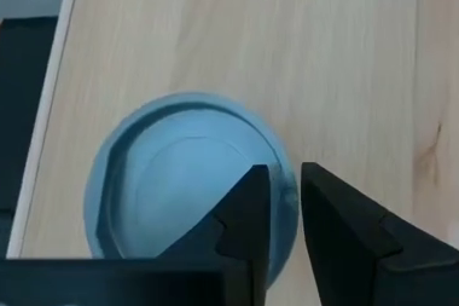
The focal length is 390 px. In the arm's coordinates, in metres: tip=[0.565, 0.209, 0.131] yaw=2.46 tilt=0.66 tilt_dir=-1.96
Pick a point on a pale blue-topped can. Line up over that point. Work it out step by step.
Pale blue-topped can: pixel (173, 188)
Going straight down, the gripper lands at: (282, 180)
Error right in the image ~ -0.028 m
Error up in the image ~ -0.002 m
Image right, in the arm's axes = (cos(yaw), sin(yaw)) = (cos(2.46), sin(2.46)) = (-0.777, 0.630)
Image up, in the arm's axes = (-sin(yaw), cos(yaw)) = (-0.630, -0.777)
Move = error right * image right + error up * image up = -0.028 * (-0.777, 0.630) + (-0.002) * (-0.630, -0.777) = (0.023, -0.016) m
Goal = tip + move = (0.565, 0.209) + (0.023, -0.016) = (0.588, 0.193) m
Distance to move = sqrt(0.023**2 + (-0.016)**2) = 0.028 m
Lined up already (within 0.02 m)? 0.028 >= 0.02, so no
